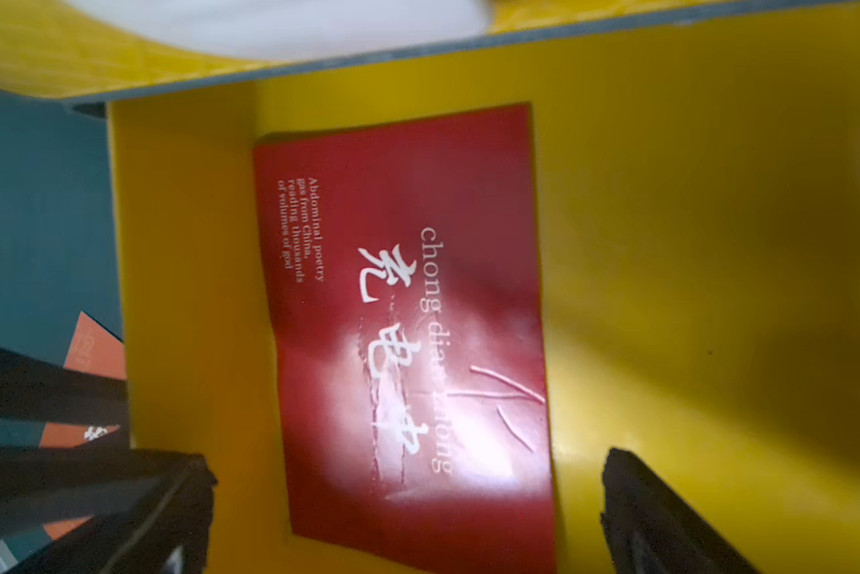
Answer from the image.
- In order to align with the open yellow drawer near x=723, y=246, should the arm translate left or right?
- Right.
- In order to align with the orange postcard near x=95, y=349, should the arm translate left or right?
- Left.
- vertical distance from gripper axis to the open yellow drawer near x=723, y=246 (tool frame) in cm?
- Up 3.1 cm.
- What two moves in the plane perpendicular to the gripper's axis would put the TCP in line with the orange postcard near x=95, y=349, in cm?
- Left 21.5 cm and down 13.0 cm.
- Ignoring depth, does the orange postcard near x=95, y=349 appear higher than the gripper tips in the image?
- Yes.
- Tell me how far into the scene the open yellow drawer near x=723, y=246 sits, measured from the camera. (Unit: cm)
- 11.8 cm.
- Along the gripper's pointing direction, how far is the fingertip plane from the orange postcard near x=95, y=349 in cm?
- 19.0 cm.
